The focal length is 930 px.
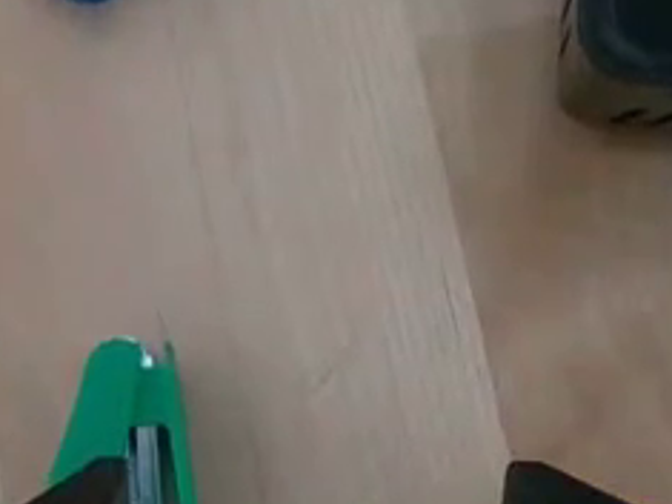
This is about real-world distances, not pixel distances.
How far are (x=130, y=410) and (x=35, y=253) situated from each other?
1.57 inches

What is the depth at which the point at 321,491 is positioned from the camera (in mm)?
166

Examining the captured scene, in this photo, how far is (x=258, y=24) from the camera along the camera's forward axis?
0.184m

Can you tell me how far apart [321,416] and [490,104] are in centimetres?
6.8

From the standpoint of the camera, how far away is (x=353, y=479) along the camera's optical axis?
0.548ft

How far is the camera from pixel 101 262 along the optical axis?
171 millimetres

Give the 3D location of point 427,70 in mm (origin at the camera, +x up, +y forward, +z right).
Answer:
(34, 185, 17)

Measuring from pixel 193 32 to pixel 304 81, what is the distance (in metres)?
0.024

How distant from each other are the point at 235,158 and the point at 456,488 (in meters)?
0.074

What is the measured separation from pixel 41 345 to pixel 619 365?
107mm

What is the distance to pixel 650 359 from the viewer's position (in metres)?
0.177

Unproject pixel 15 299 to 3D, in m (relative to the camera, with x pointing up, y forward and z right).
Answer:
(-0.009, 0.168, -0.060)

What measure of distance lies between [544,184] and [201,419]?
7.8cm

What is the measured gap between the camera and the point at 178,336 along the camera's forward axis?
17.0 cm

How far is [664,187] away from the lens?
184mm

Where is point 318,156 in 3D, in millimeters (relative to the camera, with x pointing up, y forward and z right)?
(18, 180, -4)

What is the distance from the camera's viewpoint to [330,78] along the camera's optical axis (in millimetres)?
183

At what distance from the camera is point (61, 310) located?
169mm
